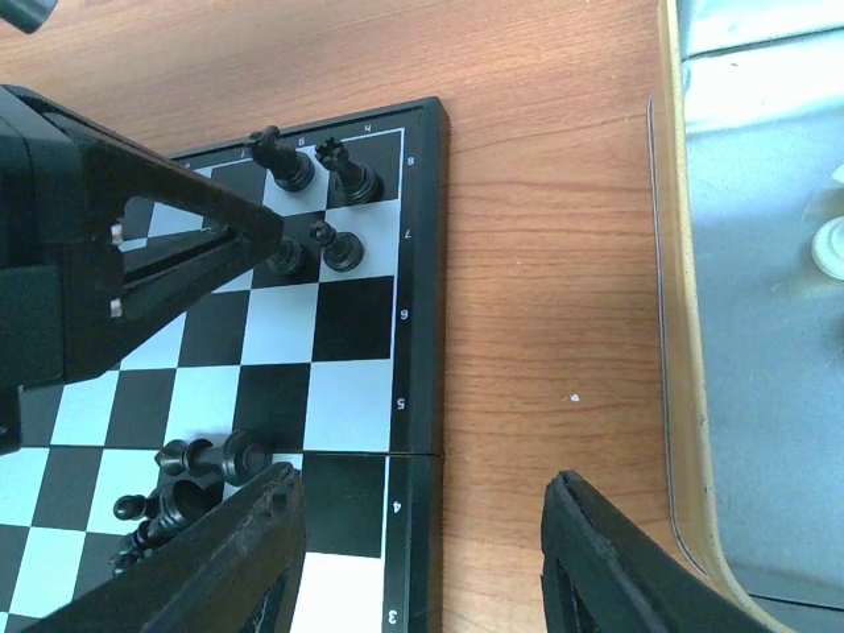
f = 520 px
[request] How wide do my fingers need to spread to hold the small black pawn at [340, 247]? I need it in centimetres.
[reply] 1.3
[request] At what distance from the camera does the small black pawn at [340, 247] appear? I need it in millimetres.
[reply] 192
